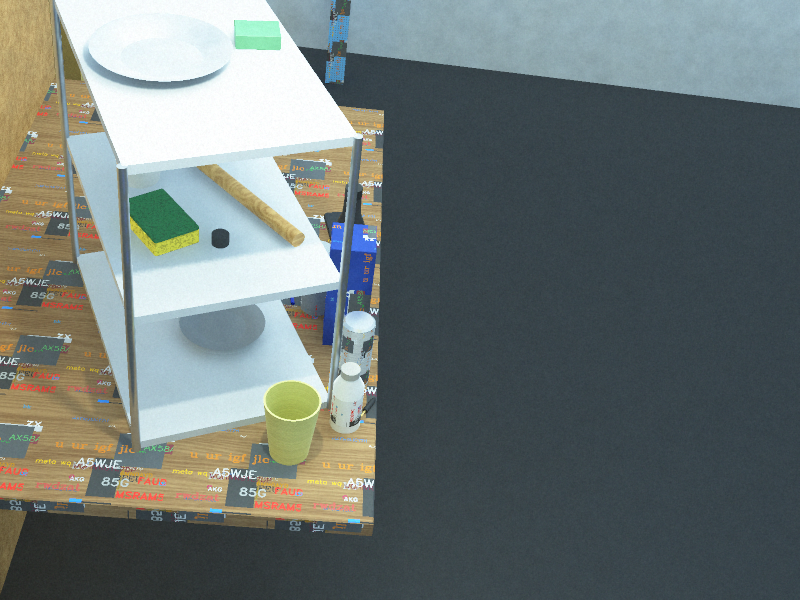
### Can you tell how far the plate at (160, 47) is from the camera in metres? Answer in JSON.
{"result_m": 1.65}

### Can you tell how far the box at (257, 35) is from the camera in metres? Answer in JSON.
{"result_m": 1.67}

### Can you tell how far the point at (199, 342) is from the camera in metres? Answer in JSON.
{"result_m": 1.90}

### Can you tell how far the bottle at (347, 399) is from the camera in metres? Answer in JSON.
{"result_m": 1.77}

